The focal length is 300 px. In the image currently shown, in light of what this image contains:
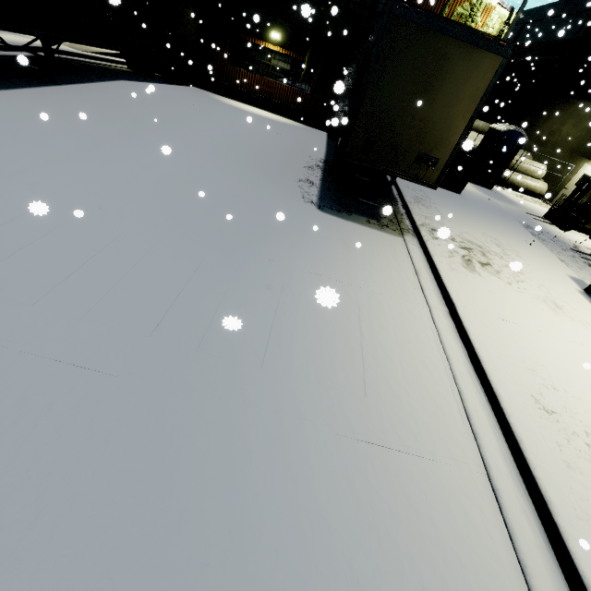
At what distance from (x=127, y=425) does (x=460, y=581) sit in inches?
131

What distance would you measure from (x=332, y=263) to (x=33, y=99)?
9795 millimetres

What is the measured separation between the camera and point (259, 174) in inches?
348

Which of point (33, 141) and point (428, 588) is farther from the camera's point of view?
point (33, 141)

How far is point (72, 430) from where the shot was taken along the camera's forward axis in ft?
8.75

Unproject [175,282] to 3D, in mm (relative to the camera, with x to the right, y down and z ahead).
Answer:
(-1799, -201, 4445)

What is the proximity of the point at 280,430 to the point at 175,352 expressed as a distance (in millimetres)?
1535

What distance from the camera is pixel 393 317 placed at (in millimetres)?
5297

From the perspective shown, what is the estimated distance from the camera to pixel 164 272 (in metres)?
4.53

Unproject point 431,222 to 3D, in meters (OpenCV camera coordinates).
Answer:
(4.17, -2.25, 9.05)

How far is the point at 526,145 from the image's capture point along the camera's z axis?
22031 millimetres

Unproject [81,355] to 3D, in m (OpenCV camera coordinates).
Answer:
(-2.31, 0.65, 3.19)

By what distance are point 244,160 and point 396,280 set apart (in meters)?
6.27

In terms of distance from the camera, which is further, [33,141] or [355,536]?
[33,141]

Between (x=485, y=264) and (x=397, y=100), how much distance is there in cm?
455

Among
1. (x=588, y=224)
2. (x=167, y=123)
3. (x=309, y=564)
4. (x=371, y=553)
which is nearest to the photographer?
(x=309, y=564)

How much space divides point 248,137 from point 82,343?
1061 cm

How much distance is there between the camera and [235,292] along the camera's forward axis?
4.64m

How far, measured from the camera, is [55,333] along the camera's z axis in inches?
130

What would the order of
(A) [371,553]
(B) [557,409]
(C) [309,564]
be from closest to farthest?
1. (C) [309,564]
2. (A) [371,553]
3. (B) [557,409]

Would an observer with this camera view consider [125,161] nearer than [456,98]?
No

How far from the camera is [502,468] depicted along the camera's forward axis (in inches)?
138

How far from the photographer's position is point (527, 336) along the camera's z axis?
5547 mm
